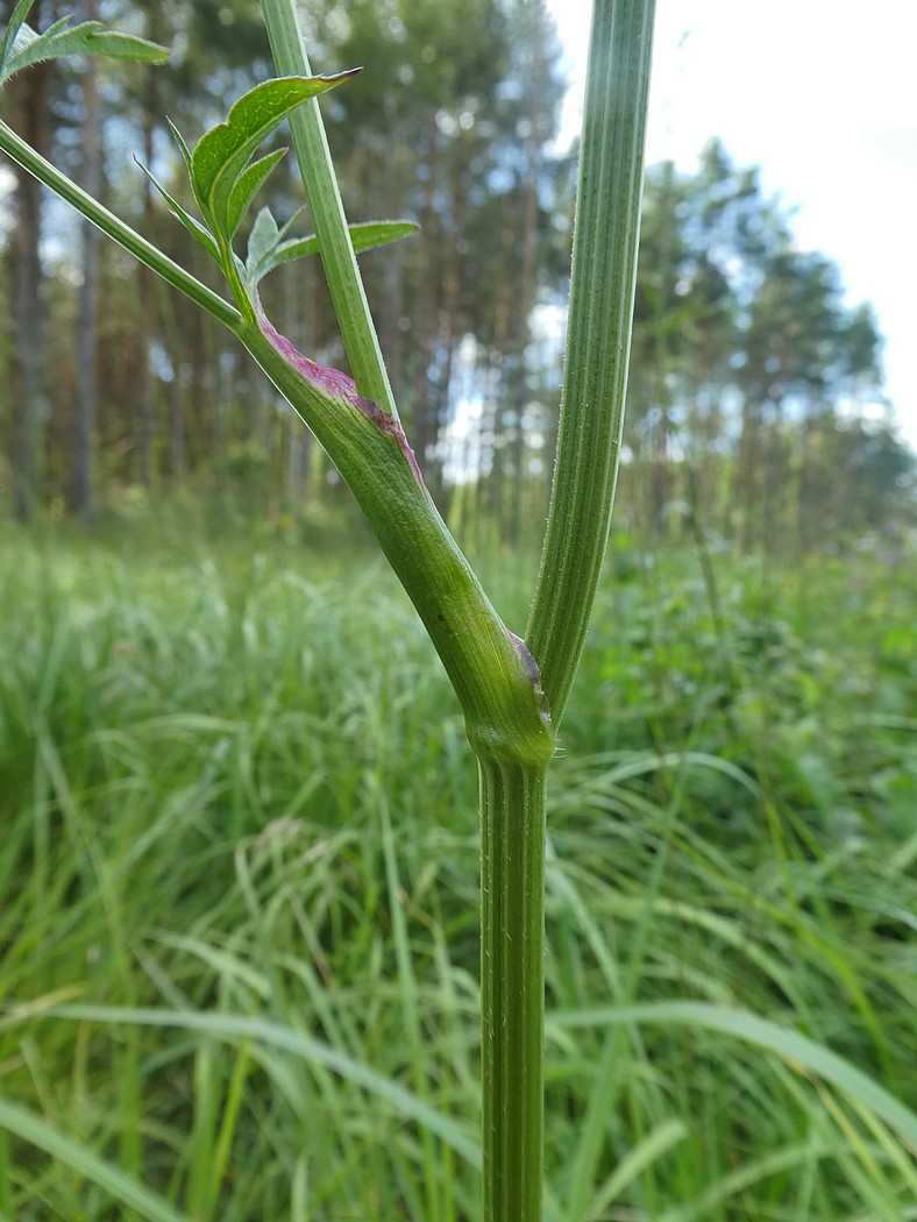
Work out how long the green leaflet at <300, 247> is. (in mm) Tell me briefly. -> About 18 millimeters.
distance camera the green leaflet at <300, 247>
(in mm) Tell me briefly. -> Maybe 122 millimeters.
